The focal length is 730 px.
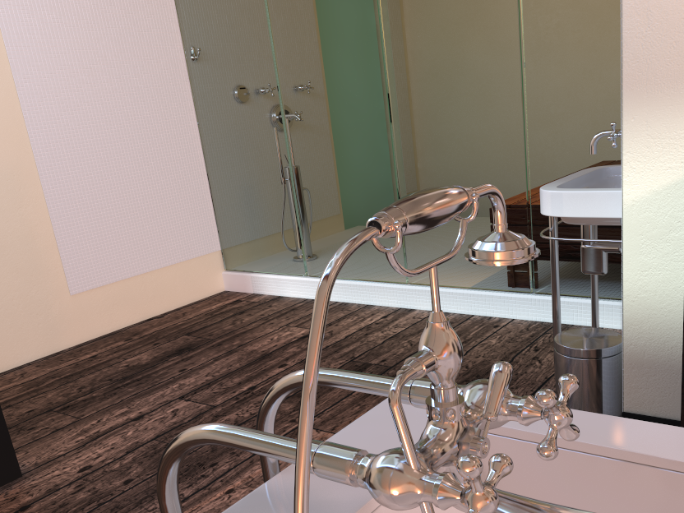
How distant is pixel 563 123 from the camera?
10.2ft

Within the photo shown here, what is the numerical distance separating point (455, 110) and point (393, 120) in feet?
1.12

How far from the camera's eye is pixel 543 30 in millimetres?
3070

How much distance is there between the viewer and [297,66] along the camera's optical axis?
3864 millimetres

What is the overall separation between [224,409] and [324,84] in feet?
5.95

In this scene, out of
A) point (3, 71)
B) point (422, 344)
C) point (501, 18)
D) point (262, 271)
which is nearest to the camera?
point (422, 344)

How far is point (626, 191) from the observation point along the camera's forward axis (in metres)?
1.99

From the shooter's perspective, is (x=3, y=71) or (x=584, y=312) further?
(x=3, y=71)

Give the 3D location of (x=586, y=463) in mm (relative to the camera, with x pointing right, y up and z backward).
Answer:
(307, -259, -891)

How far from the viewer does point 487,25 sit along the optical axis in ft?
10.5

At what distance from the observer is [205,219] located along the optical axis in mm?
4474

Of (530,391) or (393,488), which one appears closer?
(393,488)

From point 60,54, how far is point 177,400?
190 centimetres

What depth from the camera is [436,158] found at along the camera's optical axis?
3.51 meters

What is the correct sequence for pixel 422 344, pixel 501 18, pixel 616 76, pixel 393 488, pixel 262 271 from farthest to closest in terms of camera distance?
1. pixel 262 271
2. pixel 501 18
3. pixel 616 76
4. pixel 422 344
5. pixel 393 488

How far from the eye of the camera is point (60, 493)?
7.45ft

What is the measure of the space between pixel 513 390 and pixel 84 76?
2655 mm

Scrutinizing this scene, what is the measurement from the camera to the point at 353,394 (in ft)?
9.11

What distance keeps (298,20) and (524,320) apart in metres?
1.89

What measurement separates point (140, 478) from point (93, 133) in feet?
7.00

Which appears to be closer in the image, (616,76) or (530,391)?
(530,391)

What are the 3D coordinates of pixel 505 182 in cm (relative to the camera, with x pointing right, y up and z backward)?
(74, 34, -333)

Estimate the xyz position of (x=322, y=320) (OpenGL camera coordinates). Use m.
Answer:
(-0.01, -0.04, -0.47)
